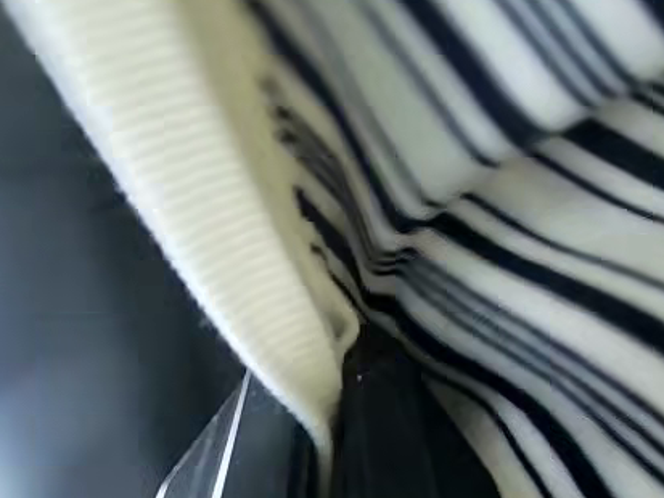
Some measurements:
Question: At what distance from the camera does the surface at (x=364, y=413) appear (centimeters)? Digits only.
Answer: 5.8

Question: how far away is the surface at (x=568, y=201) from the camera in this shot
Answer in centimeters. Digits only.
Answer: 7.6

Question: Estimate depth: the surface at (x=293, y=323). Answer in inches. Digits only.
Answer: 2.5

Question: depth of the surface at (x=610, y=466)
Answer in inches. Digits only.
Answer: 2.6

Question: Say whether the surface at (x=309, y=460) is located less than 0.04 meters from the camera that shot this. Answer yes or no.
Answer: no

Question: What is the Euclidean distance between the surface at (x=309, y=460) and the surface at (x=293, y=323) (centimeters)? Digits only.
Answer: 1.8

